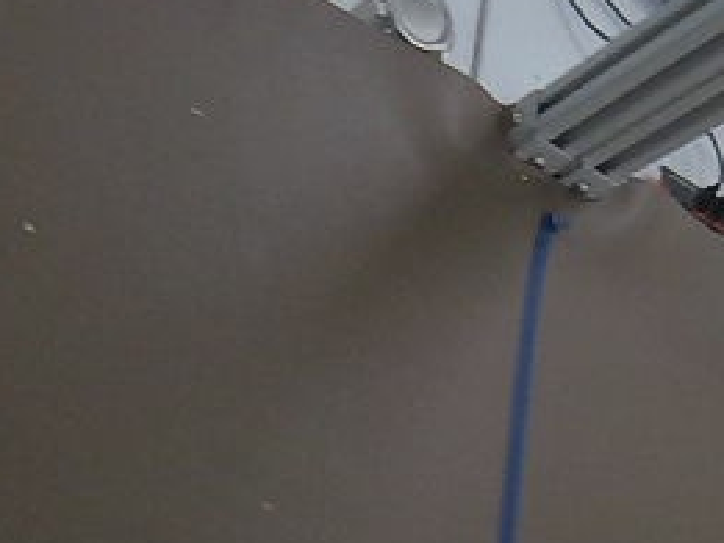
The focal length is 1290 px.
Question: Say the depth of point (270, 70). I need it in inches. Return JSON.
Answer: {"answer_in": 26}

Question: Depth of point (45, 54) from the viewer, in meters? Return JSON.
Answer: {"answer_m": 0.58}

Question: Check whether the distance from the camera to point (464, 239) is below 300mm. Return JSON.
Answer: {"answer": false}

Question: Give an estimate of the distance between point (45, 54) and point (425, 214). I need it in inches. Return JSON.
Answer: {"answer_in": 8}

